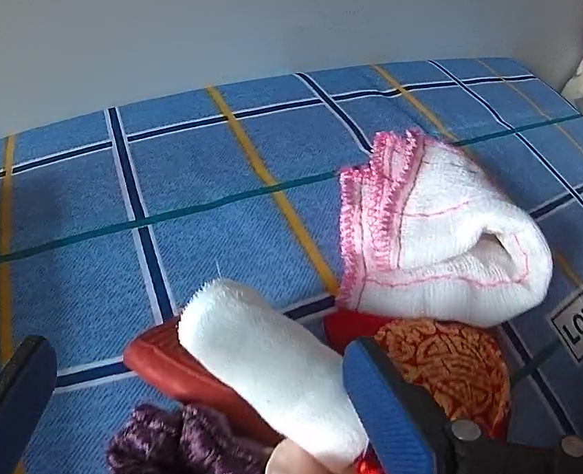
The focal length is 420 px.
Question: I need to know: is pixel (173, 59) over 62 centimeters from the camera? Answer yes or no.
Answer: No

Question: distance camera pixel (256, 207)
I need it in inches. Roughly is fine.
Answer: Looks like 9 inches.

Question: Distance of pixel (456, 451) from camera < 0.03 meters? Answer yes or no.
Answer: No

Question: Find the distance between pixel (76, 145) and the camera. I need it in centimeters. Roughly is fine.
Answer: 25 centimeters from the camera.

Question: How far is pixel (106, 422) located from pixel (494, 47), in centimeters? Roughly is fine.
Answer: ~52 centimeters

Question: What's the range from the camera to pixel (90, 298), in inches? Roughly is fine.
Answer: Around 7 inches.

